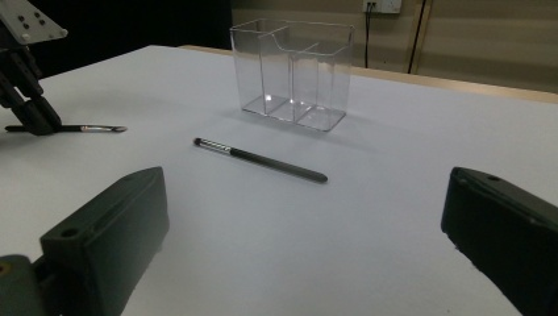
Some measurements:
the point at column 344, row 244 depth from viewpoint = 8 in
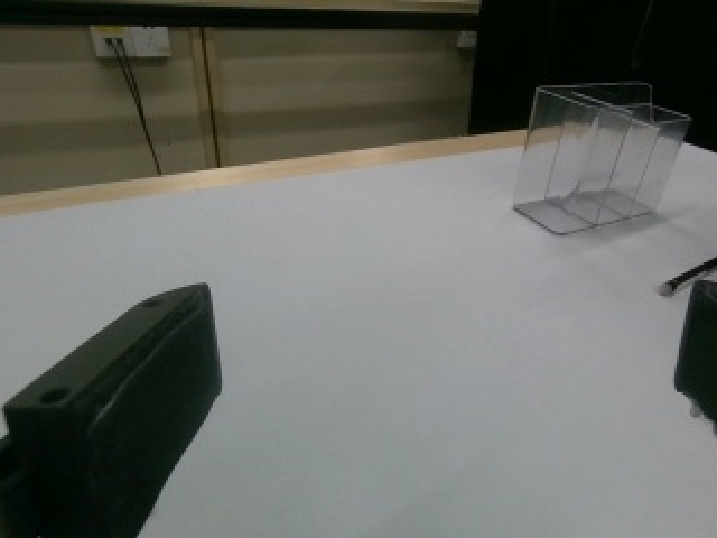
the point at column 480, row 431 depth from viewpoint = 8 in
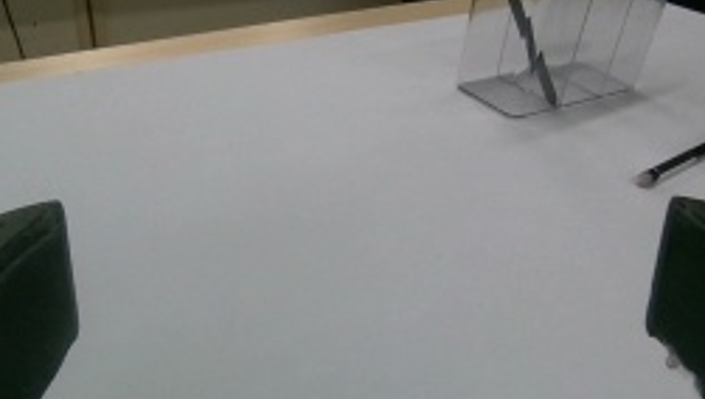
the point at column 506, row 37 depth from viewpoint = 15 in
